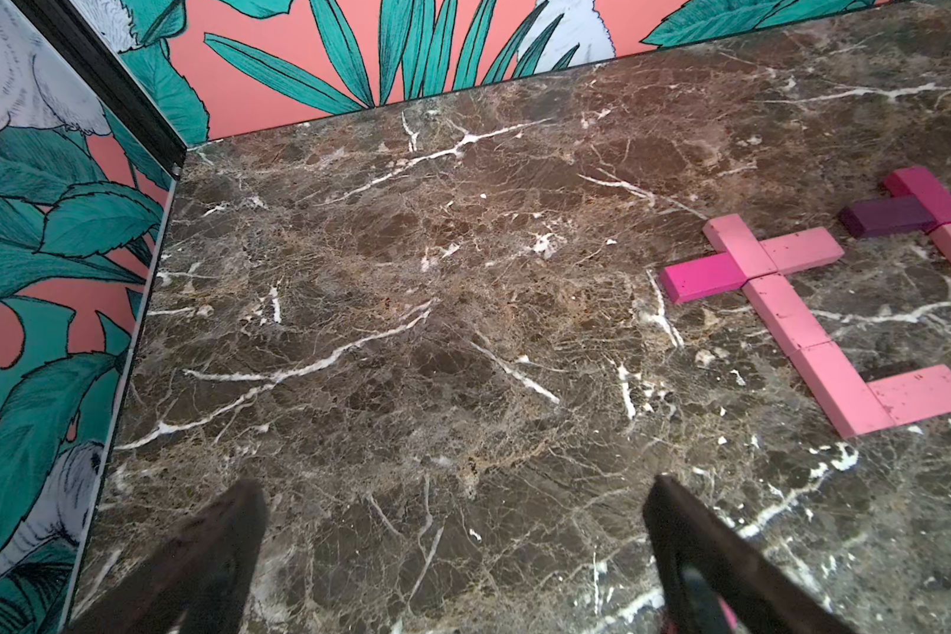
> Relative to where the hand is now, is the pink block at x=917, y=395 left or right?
right
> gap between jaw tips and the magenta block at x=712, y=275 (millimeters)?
333
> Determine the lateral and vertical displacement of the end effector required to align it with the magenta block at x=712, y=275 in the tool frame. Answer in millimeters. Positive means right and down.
(222, 66)
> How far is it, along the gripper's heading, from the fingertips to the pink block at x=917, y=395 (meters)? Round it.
0.15
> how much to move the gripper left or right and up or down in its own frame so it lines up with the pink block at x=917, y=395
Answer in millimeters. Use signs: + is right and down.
(327, 110)
